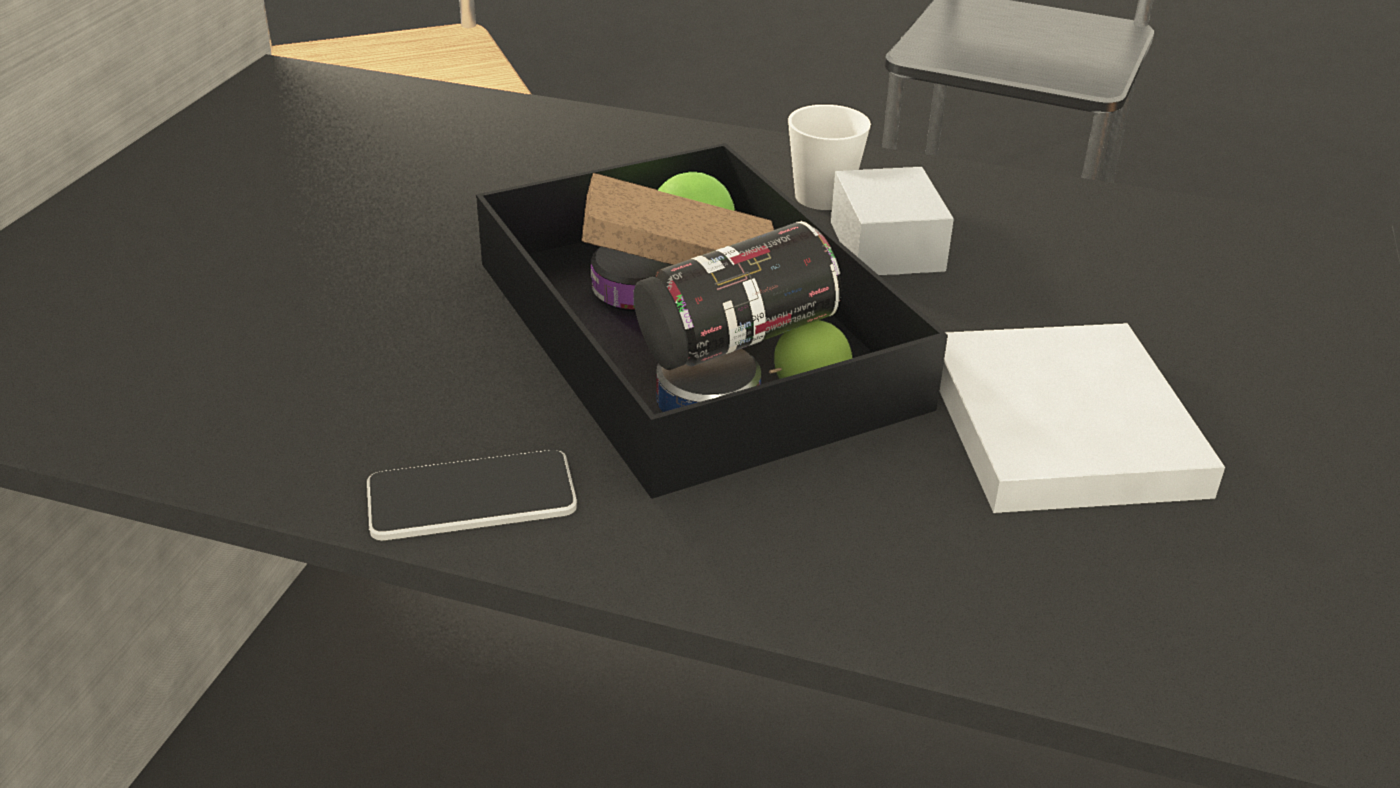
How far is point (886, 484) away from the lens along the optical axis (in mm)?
1041

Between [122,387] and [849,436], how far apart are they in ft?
1.971

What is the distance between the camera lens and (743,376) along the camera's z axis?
3.569ft

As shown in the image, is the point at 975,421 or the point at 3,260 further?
the point at 3,260

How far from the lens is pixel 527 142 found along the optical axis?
1509 mm

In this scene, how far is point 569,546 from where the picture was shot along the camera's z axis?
38.50 inches

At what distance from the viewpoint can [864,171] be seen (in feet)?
4.395

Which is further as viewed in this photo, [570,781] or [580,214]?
[570,781]

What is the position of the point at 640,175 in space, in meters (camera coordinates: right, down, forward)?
(-0.058, -0.212, 1.316)

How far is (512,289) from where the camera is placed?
1220 mm

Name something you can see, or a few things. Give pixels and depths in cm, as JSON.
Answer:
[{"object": "phone", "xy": [469, 494], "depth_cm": 101.0}, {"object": "box", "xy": [661, 222], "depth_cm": 114.8}]

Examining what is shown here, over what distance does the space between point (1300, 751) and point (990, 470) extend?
0.940 feet

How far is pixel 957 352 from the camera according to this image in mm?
1132

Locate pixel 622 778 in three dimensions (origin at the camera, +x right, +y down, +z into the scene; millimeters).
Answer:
(-100, 494, 1743)

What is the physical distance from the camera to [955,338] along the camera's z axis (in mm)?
1149

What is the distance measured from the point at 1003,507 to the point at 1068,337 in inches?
8.33

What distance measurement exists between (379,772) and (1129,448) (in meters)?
1.118

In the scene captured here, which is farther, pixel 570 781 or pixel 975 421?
pixel 570 781
